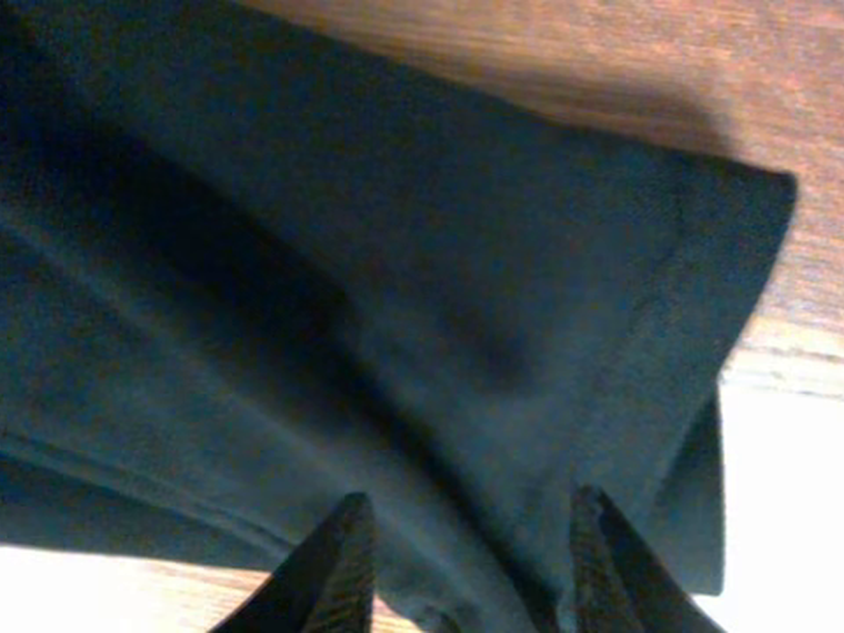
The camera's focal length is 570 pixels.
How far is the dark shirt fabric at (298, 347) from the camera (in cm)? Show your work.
Real span ≈ 13.3 cm
Endpoints: (258, 566), (354, 50)
Span in pixels = √((354 - 258)² + (566 - 50)²) = 525 px
Distance from the camera = focal length × real span / span in pixels = 570 × 13.3 / 525 = 14.4 cm
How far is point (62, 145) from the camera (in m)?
0.132
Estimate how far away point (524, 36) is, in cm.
12.9
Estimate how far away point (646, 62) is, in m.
0.128
